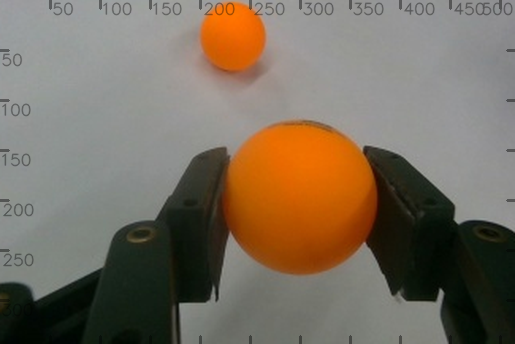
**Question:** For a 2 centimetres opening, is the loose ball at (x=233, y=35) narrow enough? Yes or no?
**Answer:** No.

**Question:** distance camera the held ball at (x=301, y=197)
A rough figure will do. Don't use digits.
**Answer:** Seven centimetres.

